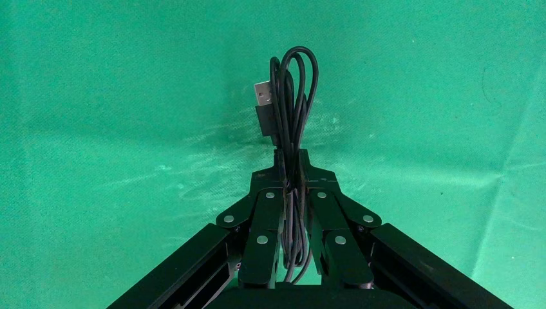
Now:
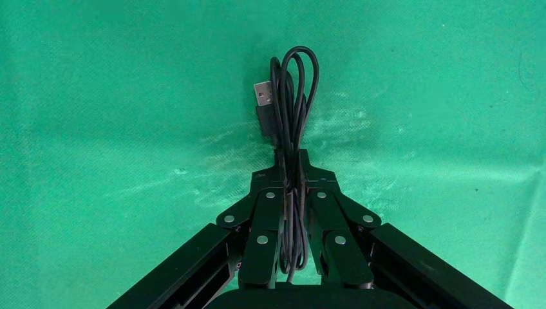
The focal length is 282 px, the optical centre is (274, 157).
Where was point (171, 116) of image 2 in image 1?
[159, 116]
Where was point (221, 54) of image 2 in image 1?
[206, 61]
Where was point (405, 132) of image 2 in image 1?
[376, 137]
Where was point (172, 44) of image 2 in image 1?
[161, 51]
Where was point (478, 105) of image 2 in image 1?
[444, 115]
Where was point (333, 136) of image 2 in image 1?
[309, 139]
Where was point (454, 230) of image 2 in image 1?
[420, 229]
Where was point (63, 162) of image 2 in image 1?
[58, 155]
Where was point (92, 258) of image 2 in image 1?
[83, 244]
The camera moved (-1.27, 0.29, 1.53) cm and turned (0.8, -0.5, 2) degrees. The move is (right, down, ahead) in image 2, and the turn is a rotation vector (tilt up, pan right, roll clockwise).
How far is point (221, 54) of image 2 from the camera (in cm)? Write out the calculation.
Same point in image 1: (206, 61)
Lens distortion: small
Without the rotation = (206, 61) rotated by (-0.8, 0.5, -2) degrees = (206, 68)
Disparity in x = 206 - 221 = -15 px
Pixels from centre = 206 - 274 = -68 px
Depth = (focal length × move right - pixels from centre × move ahead) / disparity = (282 × (-1.27) - (-68) × 1.53) / (-15) = (-358.14 - (-104.04)) / (-15) = -254.1 / (-15) = 16.9 cm
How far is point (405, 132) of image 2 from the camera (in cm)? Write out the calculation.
Same point in image 1: (376, 137)
Lens distortion: small
Without the rotation = (376, 137) rotated by (-0.8, 0.5, -2) degrees = (378, 137)
Disparity in x = 378 - 405 = -27 px
Pixels from centre = 378 - 274 = 104 px
Depth = (focal length × move right - pixels from centre × move ahead) / disparity = (282 × (-1.27) - 104 × 1.53) / (-27) = (-358.14 - 159.12) / (-27) = -517.26 / (-27) = 19.2 cm
